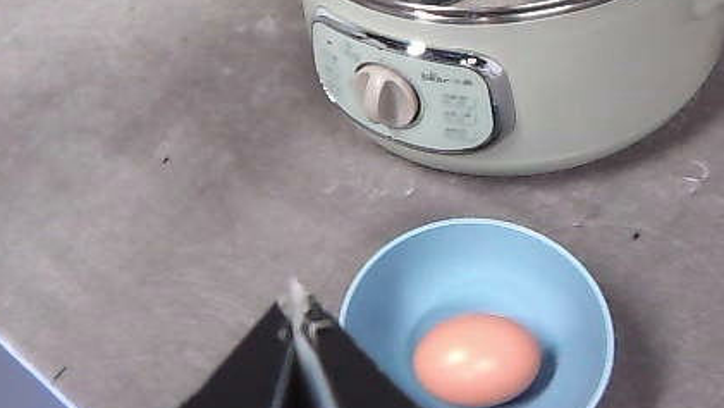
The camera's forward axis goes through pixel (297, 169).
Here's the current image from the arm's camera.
Find the egg in the camera frame (x right, y down, z forward) and report its coordinates in mm. 83, 89, 360
